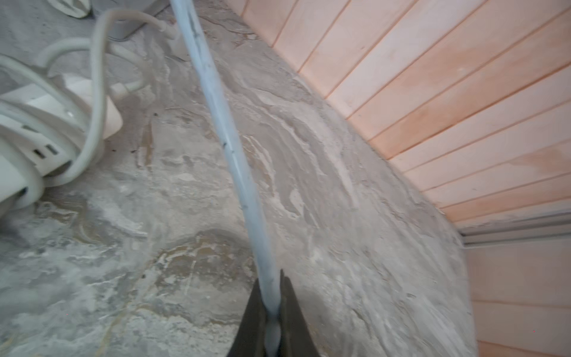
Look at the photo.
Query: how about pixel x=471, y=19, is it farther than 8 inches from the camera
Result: yes
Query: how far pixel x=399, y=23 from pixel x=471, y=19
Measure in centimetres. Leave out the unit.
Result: 8.8
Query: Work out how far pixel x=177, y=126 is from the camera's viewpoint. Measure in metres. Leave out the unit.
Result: 0.227
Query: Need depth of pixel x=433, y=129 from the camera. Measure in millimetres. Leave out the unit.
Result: 382
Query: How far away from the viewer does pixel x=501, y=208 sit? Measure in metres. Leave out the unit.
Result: 0.414
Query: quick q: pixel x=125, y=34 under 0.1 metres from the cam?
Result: no
